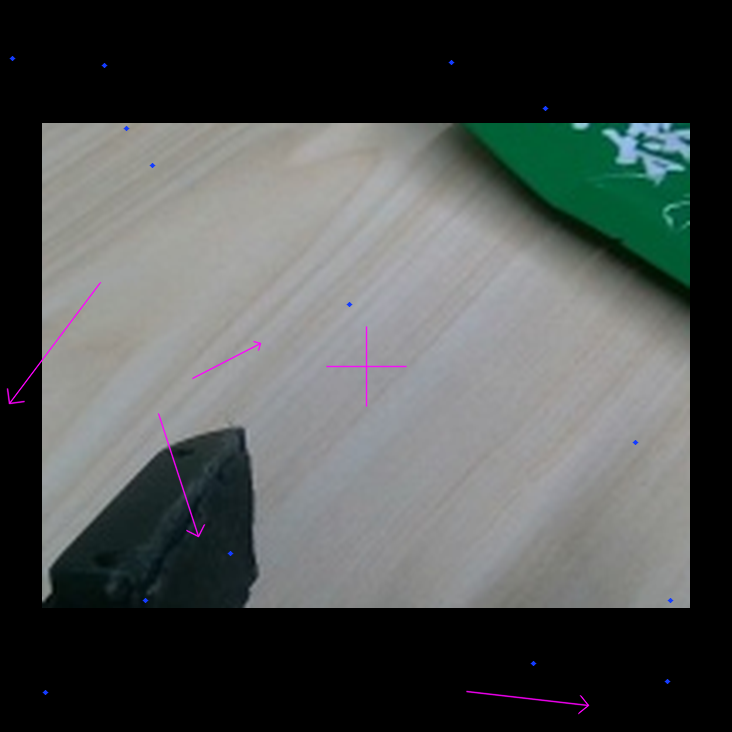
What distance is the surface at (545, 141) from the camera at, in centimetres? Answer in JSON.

{"estimate_cm": 18.2}

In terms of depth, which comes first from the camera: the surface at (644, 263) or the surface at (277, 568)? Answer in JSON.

{"estimate": "surface at (277, 568)"}

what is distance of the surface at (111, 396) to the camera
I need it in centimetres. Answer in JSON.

{"estimate_cm": 16.0}

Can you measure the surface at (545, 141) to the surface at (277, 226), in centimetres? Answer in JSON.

{"estimate_cm": 6.8}

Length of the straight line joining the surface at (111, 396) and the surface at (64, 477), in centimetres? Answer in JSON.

{"estimate_cm": 2.0}

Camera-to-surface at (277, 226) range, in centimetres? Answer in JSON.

{"estimate_cm": 18.3}

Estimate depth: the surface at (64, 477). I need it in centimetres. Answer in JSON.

{"estimate_cm": 15.0}

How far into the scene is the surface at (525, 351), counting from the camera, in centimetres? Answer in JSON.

{"estimate_cm": 16.3}

